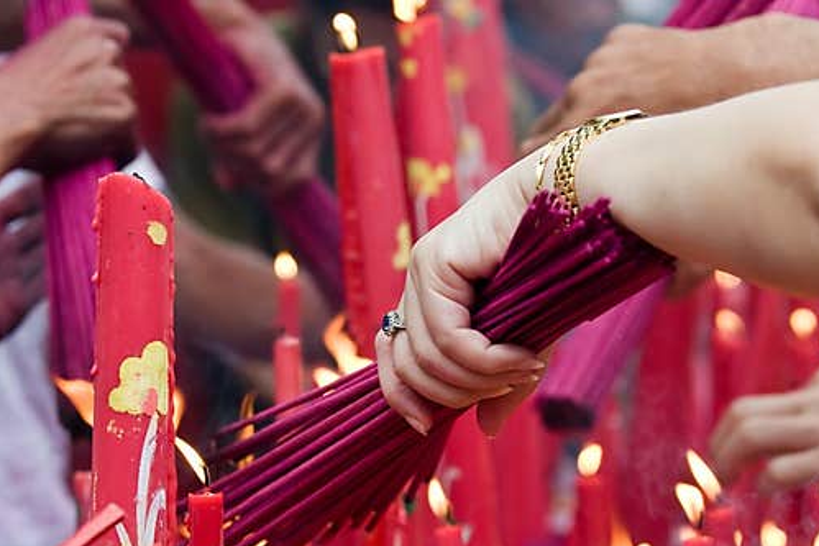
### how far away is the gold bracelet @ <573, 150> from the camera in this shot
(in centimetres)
158.3 centimetres

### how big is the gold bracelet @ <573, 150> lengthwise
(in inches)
2.5 inches

